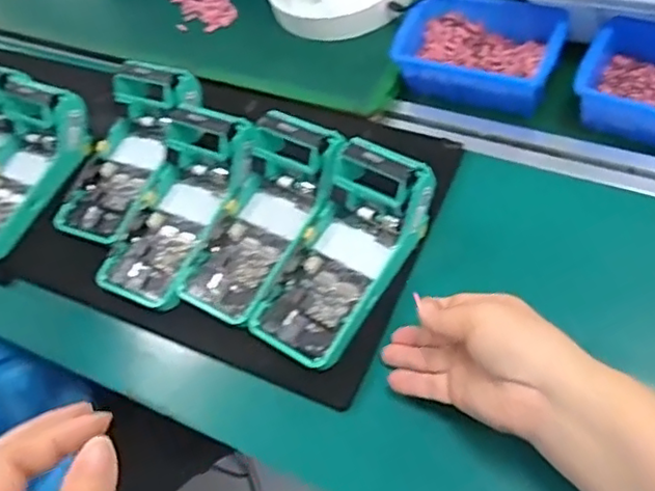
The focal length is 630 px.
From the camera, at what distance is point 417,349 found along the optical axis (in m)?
0.46

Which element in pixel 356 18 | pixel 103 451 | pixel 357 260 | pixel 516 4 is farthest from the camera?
pixel 356 18

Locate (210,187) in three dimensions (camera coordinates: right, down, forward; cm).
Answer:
(-10.4, -5.4, 58.4)

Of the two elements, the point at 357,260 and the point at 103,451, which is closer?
the point at 103,451

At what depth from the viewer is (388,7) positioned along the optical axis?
0.61 m

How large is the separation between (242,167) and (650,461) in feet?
1.24

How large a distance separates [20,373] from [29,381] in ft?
0.04

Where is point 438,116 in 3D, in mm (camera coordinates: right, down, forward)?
(106, -122, 578)

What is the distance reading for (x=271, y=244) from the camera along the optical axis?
534mm

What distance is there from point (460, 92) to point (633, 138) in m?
0.16

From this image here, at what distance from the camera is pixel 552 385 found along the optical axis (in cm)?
33.5

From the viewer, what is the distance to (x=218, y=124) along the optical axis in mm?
540

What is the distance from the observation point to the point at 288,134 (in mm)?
517

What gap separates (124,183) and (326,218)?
21.3cm

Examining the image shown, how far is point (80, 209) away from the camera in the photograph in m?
0.60

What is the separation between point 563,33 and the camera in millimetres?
541

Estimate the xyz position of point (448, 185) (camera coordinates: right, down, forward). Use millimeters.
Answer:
(108, -53, 539)

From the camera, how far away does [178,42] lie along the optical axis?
0.69m

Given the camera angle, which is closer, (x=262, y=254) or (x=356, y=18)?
(x=262, y=254)

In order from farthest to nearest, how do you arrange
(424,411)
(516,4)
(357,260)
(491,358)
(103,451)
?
(516,4) > (357,260) > (424,411) > (491,358) > (103,451)

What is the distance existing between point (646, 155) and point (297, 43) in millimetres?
365

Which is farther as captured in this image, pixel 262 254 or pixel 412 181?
pixel 262 254

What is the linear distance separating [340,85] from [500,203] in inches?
8.03
